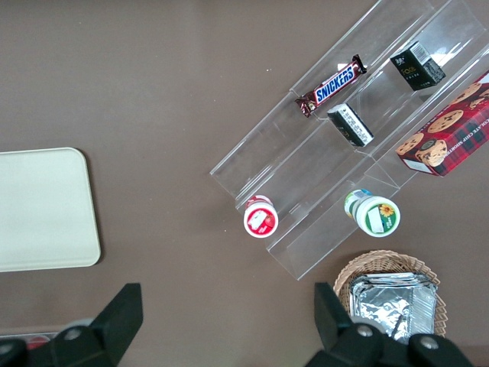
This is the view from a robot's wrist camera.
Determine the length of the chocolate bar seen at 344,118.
7.4 cm
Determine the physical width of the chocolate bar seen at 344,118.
3.5 cm
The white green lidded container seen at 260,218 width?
4.9 cm
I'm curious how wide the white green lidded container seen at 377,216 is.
4.8 cm
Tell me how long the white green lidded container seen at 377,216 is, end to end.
8.0 cm
